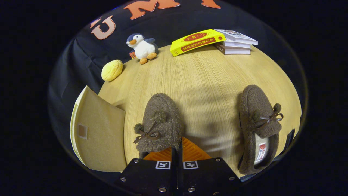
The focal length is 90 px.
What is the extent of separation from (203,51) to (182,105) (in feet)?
1.045

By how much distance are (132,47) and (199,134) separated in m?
0.551

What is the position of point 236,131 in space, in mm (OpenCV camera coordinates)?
(131, 76, 153)

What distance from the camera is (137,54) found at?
1.276 ft

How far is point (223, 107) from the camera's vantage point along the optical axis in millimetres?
194

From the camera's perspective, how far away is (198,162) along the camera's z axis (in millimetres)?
65

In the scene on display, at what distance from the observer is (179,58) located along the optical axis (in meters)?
0.353

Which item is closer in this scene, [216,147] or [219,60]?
[216,147]

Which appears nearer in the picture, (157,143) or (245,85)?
(157,143)

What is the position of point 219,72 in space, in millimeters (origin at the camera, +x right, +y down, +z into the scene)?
(136, -109, 252)

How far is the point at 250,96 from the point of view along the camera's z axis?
129 millimetres

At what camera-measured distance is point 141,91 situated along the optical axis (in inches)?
12.02

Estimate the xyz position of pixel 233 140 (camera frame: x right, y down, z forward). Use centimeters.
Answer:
(12.2, 9.5, 14.6)

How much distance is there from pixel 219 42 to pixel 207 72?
0.246m

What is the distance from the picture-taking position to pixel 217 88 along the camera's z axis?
0.225m

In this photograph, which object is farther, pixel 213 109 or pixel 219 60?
pixel 219 60

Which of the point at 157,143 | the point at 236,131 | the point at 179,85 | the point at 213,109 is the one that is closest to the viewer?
the point at 157,143

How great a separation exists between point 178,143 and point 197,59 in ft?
1.121

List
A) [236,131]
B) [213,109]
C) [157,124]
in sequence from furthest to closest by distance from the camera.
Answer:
[213,109] > [236,131] > [157,124]

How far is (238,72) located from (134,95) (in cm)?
37.9

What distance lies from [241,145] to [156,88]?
30.7cm

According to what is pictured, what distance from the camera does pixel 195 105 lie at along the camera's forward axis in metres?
0.219

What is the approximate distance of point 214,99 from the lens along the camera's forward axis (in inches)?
8.37
